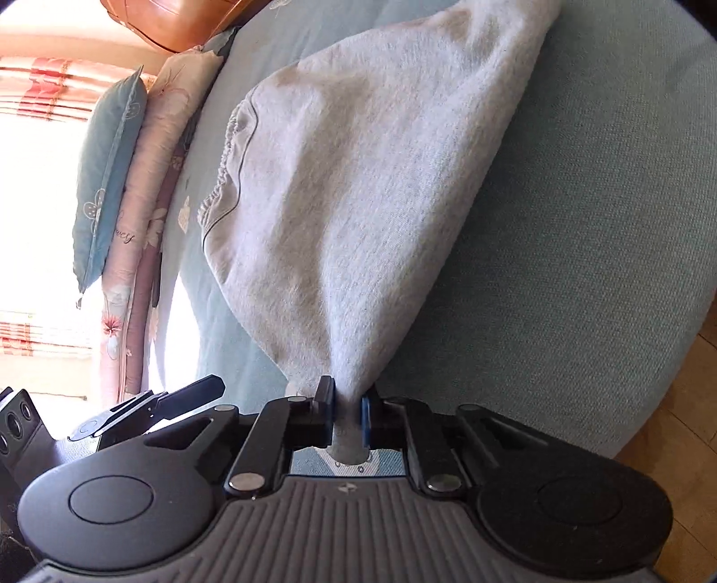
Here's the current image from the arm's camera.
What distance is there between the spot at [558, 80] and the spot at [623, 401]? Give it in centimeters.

11.7cm

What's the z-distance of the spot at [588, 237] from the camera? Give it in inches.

3.3in

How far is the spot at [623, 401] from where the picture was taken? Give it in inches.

2.9in

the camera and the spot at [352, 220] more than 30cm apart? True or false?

False

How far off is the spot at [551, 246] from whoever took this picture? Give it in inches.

3.7in

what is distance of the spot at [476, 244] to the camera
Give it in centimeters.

11.4cm

